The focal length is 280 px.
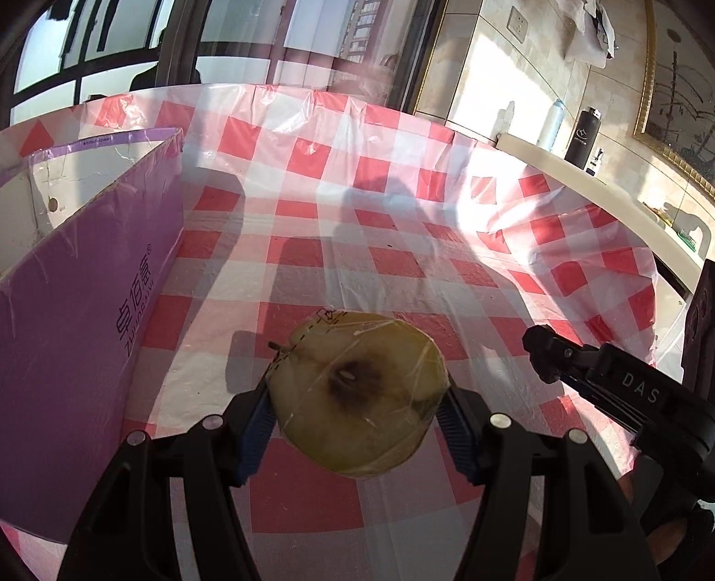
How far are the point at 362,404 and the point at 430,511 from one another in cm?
10.0

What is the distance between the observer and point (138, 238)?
0.129 m

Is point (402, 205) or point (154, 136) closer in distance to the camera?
point (154, 136)

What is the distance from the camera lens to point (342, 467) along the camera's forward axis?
0.077 meters

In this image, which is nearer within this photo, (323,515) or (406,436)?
(406,436)

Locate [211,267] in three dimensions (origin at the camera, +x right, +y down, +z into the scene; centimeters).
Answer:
(-13.5, -2.2, 23.7)

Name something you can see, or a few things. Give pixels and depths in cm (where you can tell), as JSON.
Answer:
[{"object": "counter", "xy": [588, 179]}, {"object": "white bottle", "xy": [549, 124], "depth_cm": 53.9}, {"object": "black bottle", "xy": [584, 138]}, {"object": "purple box", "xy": [80, 316]}, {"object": "red-and-white checked tablecloth", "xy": [396, 261], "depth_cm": 32.0}]

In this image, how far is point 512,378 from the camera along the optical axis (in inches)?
8.45

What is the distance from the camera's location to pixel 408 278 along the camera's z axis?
0.298 m

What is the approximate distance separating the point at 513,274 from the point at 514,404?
0.256 m

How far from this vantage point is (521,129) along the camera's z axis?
2.140ft

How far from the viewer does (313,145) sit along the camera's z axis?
14.99 inches

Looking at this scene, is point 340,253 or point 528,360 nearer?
point 528,360

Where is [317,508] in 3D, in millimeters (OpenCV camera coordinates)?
(-20, 110, 111)

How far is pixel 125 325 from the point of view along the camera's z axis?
11.7 cm

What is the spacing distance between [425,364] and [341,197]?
0.380 metres

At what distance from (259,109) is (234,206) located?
0.149 metres

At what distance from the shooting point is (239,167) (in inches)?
14.17
